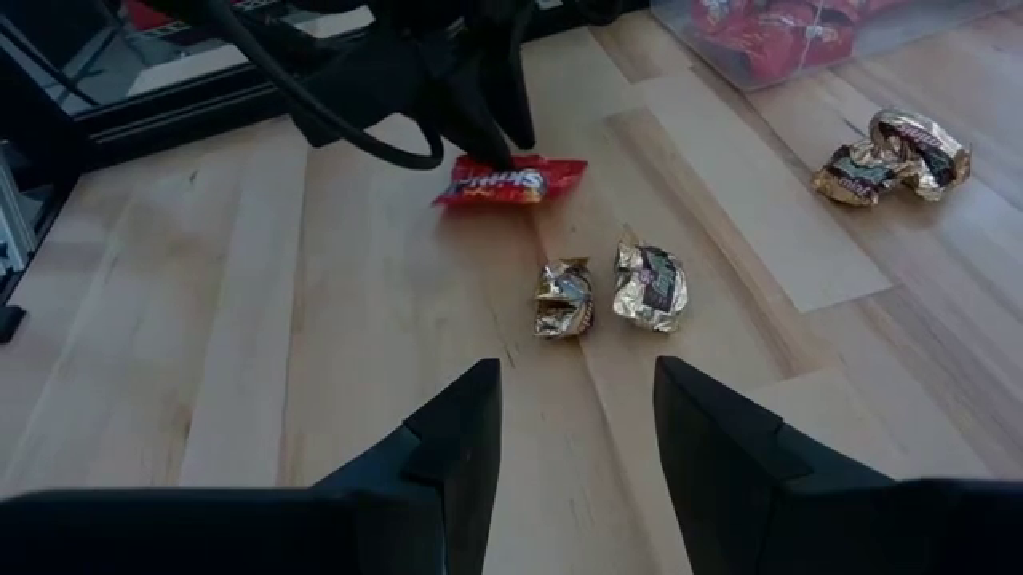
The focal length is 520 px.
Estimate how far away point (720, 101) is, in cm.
32.1
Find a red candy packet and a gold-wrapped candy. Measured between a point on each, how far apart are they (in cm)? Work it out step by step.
Red candy packet: pixel (541, 178), depth ≈ 28.8 cm
Gold-wrapped candy: pixel (566, 285), depth ≈ 22.6 cm
Gap in the image plane ≈ 6.0 cm
Depth gap = 28.8 - 22.6 = 6.2 cm
Distance = √(gap in the image plane² + depth gap²) = √(6.0² + 6.2²) = 8.6 cm
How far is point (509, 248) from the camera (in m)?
0.275
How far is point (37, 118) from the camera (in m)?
0.382
